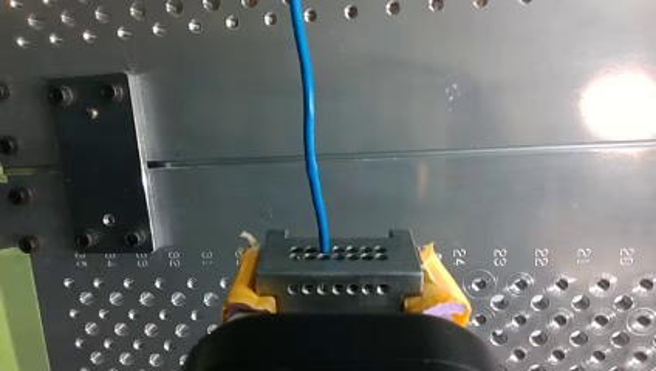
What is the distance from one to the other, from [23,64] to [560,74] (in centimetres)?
27.9

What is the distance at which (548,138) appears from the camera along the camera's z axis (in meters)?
0.224

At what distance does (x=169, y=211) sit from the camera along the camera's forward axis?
26.4 centimetres

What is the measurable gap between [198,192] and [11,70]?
12.5cm

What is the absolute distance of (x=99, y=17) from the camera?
0.804ft

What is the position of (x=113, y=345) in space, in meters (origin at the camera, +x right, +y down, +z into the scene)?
(-0.134, 0.091, 0.290)

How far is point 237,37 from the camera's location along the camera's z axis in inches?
9.32

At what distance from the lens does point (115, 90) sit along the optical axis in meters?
0.246

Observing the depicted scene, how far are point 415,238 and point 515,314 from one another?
0.066 meters

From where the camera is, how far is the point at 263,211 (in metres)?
0.255

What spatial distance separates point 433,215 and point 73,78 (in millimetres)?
205

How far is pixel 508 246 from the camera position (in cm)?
23.9

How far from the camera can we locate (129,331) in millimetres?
285

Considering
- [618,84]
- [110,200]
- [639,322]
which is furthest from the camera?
[110,200]

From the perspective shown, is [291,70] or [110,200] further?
[110,200]

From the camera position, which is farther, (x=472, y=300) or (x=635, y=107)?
(x=472, y=300)

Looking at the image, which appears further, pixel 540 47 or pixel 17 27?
pixel 17 27

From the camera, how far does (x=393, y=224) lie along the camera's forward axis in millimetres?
246

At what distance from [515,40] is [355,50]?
0.075m

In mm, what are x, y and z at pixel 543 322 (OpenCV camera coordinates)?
(112, 65, 244)

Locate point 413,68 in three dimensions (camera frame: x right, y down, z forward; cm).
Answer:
(4.1, -6.3, 22.7)

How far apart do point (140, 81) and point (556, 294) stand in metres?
0.245

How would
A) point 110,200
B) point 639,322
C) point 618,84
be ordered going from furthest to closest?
1. point 110,200
2. point 639,322
3. point 618,84
